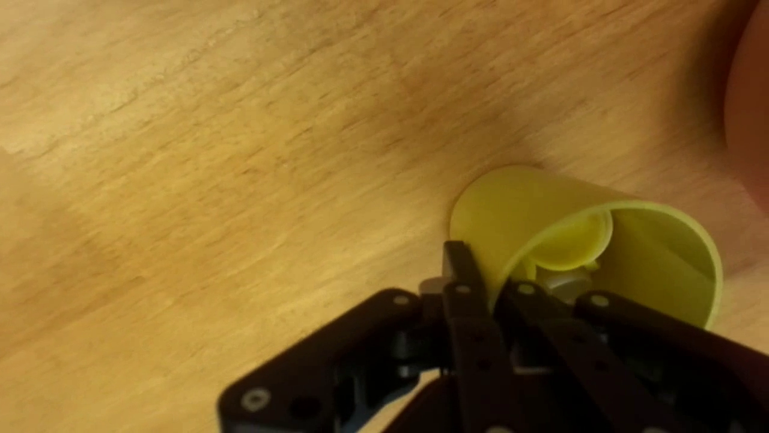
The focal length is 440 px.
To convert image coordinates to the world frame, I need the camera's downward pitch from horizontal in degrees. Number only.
66
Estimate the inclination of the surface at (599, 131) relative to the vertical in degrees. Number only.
90
